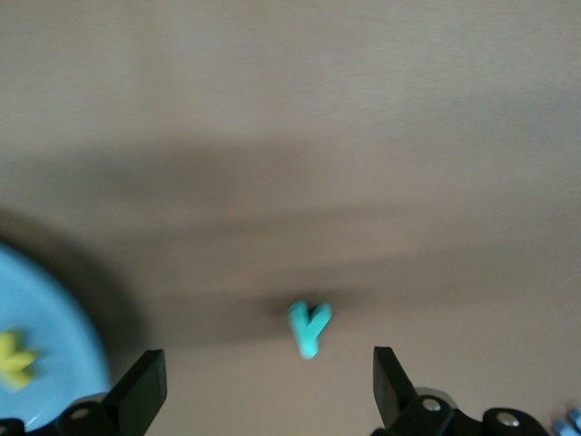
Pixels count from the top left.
How far should I advance the hand so its fingertips are level with the blue plate at [37, 308]?
3.5 cm
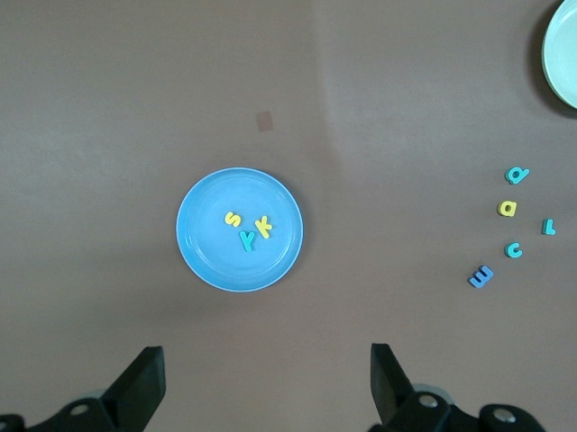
How far should I advance the hand so its fingertips are level with the blue plate at [225, 247]?
40.2 cm
